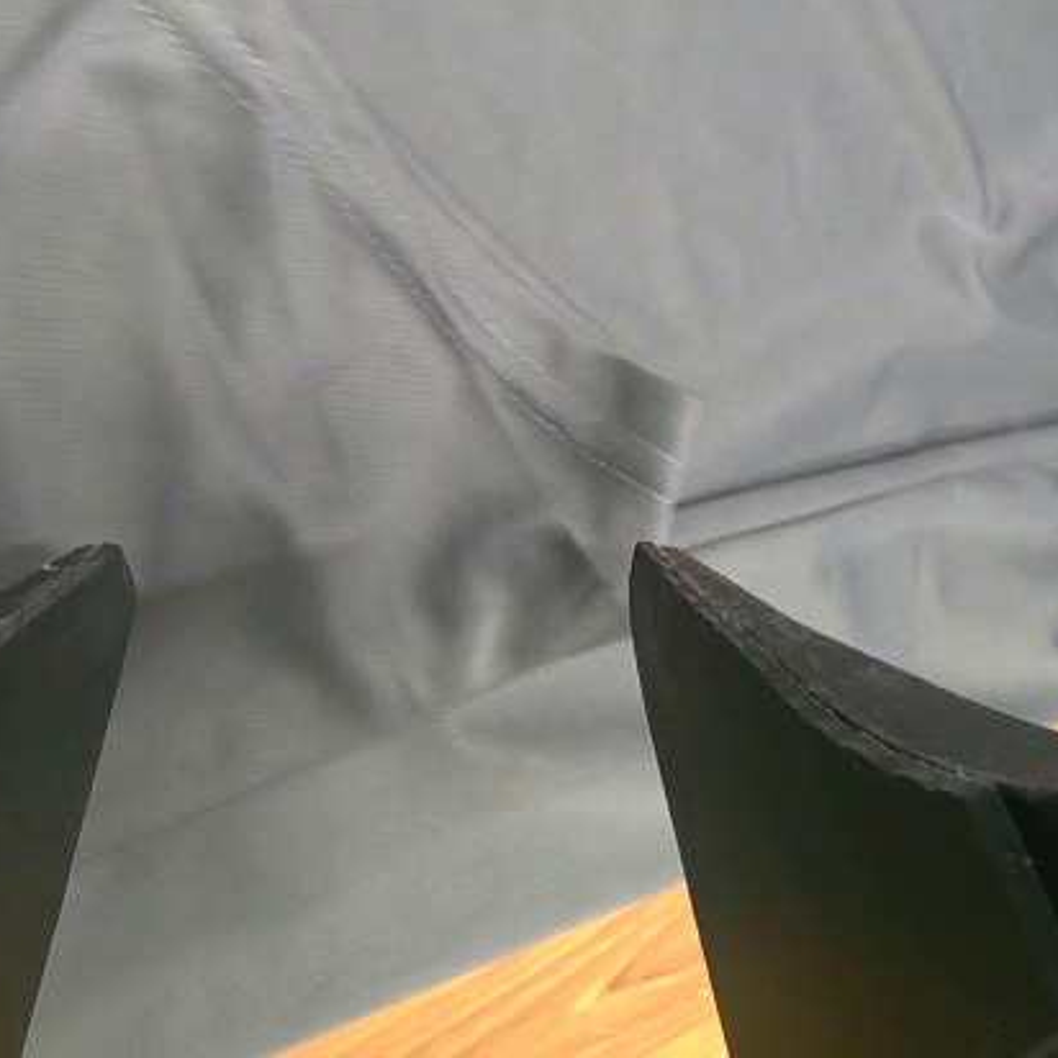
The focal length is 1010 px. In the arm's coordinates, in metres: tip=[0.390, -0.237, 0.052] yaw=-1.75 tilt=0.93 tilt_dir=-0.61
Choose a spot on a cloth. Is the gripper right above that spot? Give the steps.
Cloth: at (373, 224)
Going straight down, the gripper lands at: (286, 533)
Gap right in the image ≈ 0.016 m
Gap up in the image ≈ 0.055 m
Image right, in the arm's axes = (cos(yaw), sin(yaw)) = (cos(-1.75), sin(-1.75)) = (-0.178, -0.984)
Image up, in the arm's axes = (-sin(yaw), cos(yaw)) = (0.984, -0.178)
Move = gap right × image right + gap up × image up = 0.016 × (-0.178, -0.984) + 0.055 × (0.984, -0.178) = (0.051, -0.026) m
Goal = tip + move = (0.390, -0.237) + (0.051, -0.026) = (0.441, -0.263) m
Length of the move = √(0.051² + (-0.026)²) = 0.057 m
Lined up (within 0.02 m)? 0.057 ≥ 0.02, so no
